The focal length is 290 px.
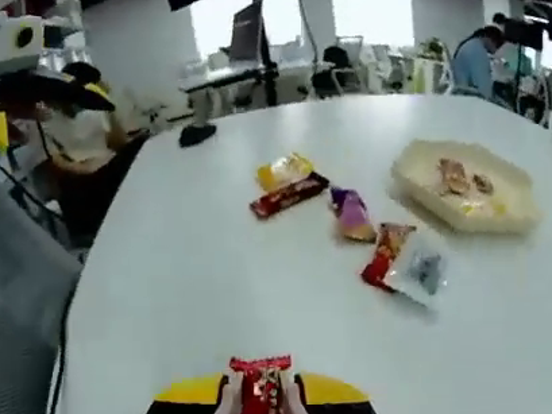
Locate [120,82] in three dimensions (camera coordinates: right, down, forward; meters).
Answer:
(-2.437, -2.086, 3.813)

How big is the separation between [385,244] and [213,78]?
779mm

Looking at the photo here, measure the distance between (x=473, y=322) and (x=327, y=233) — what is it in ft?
0.53

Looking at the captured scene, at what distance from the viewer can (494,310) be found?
0.17m

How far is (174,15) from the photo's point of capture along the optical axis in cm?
352.0

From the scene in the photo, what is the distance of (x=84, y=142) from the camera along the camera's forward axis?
3.620ft

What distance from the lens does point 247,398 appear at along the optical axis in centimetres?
10.3

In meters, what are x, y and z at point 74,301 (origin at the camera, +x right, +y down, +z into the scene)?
(-0.212, 0.094, 0.235)

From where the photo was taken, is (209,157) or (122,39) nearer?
(209,157)

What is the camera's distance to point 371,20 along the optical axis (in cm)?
416.7

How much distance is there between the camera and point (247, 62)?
905mm

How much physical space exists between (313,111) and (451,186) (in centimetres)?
44.9

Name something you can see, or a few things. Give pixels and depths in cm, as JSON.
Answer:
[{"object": "container", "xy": [464, 185], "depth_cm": 30.4}, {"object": "red snack packet", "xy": [261, 391], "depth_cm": 10.5}]

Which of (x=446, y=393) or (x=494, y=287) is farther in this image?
(x=494, y=287)

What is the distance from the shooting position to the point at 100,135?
1.19 metres

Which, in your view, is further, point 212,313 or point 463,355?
point 212,313

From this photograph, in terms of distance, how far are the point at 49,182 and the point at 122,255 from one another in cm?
110.8

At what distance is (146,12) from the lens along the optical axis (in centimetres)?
337.4
